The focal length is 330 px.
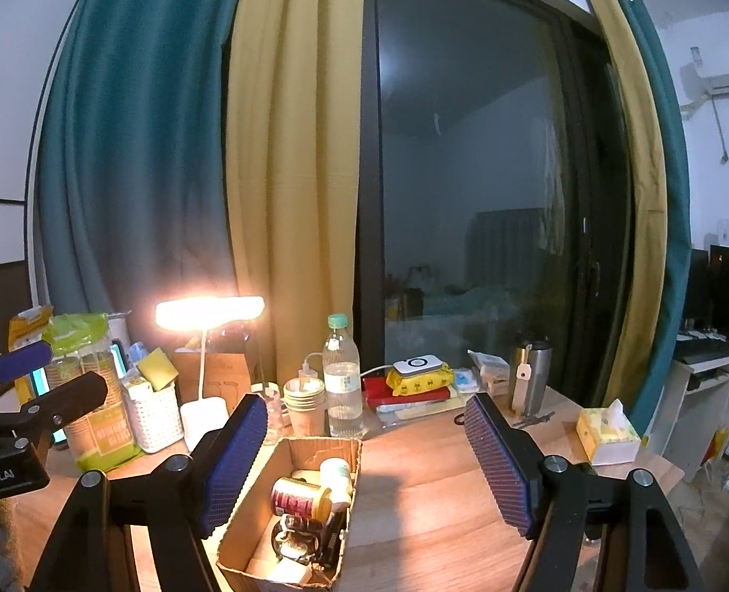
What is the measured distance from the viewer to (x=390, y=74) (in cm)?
75.8

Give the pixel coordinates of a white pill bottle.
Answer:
[337,475]

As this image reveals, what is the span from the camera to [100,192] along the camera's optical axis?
0.533 meters

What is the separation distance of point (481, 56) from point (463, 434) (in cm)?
115.5

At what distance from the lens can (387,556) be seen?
0.300 metres

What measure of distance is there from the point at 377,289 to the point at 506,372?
0.370m

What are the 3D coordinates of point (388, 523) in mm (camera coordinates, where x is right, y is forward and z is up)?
(32, 358, -299)

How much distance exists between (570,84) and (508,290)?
88.8 cm

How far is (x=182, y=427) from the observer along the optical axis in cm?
53.5

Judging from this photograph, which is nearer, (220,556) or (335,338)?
(220,556)

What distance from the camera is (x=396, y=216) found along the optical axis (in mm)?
837

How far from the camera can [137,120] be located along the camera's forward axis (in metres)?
0.510

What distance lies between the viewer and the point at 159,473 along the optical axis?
64 millimetres

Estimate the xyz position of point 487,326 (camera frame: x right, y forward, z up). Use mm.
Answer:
(409, 1037, -98)

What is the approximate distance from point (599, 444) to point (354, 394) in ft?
1.400

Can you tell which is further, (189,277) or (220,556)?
(189,277)

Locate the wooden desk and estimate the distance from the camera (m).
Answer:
(424, 520), 0.358 m

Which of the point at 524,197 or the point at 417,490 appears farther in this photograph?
the point at 524,197

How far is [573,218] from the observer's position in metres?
1.035
